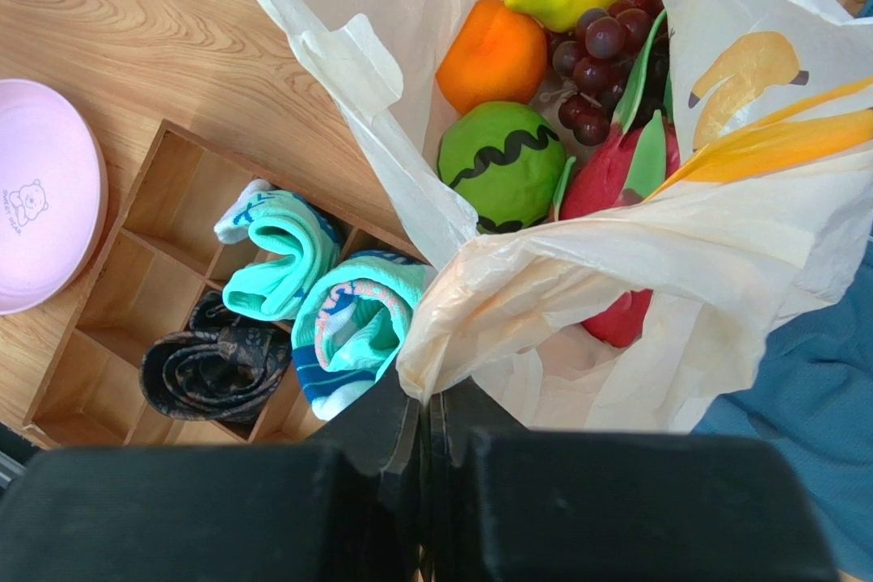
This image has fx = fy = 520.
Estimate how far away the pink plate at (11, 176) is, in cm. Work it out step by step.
Actual size ≈ 20.0 cm
Edges: (11, 79), (11, 313)
Apparent size = 313 - 79 = 234 px
Distance from the camera = focal length * actual size / apparent size = 520 * 20.0 / 234 = 44.4 cm
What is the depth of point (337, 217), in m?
0.36
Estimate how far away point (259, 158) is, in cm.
41.4
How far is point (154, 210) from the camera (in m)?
0.40
